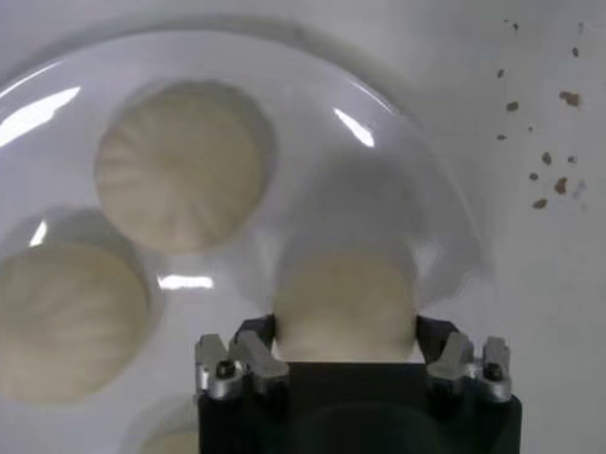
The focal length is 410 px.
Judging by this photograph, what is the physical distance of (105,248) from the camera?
22.7 centimetres

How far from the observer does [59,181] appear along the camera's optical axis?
0.222 metres

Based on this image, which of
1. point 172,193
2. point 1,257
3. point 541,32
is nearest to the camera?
point 172,193

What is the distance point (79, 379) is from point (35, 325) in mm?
31

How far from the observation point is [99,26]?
0.230 metres

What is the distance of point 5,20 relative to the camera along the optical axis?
22.6cm

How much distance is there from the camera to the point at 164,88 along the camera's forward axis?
0.222 metres

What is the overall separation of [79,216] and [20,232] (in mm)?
29

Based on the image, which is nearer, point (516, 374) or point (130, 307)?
point (130, 307)

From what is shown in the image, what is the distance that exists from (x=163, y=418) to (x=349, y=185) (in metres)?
0.171

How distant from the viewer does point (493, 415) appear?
0.138 m

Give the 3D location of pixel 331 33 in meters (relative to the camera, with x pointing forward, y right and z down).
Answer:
(0.240, 0.017, -0.113)

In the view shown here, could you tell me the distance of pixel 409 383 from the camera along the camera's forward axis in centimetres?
15.5

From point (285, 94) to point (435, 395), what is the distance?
167mm

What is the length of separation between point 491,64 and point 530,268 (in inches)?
5.17

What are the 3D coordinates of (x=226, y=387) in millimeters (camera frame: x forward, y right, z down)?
(144, -27, 57)

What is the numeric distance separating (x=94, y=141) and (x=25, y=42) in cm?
6.6

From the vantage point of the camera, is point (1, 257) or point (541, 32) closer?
point (1, 257)

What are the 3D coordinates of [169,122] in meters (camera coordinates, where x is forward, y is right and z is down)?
(0.204, -0.065, -0.051)

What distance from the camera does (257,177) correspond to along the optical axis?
21.5 cm

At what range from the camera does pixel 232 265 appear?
0.237m

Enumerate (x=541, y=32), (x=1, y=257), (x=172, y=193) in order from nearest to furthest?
(x=172, y=193), (x=1, y=257), (x=541, y=32)

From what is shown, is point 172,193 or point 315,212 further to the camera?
point 315,212
